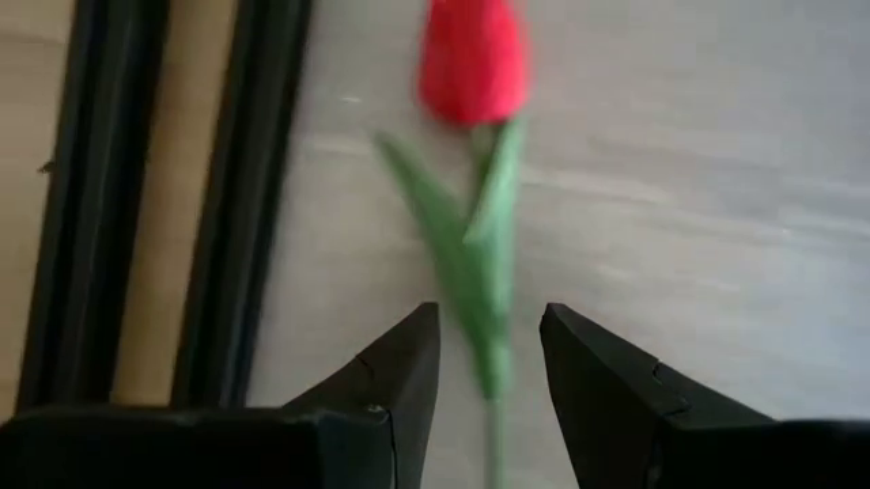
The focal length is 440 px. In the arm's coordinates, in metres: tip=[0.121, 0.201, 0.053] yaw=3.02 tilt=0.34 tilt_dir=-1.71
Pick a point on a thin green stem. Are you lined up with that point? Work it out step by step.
Thin green stem: at (495, 313)
Spot straight below the gripper: (468, 304)
Gap right in the picture ≈ 0.009 m
Gap up in the picture ≈ -0.003 m
Picture right, in the arm's axes = (cos(yaw), sin(yaw)) = (cos(3.02), sin(3.02)) = (-0.993, 0.121)
Picture up, in the arm's axes = (-sin(yaw), cos(yaw)) = (-0.121, -0.993)
Move = gap right × picture right + gap up × picture up = 0.009 × (-0.993, 0.121) + (-0.003) × (-0.121, -0.993) = (-0.009, 0.004) m
Target = tip + move = (0.121, 0.201) + (-0.009, 0.004) = (0.112, 0.205) m
Distance to move = √((-0.009)² + 0.004²) = 0.010 m
Lined up (within 0.02 m)? 0.010 < 0.02, so yes
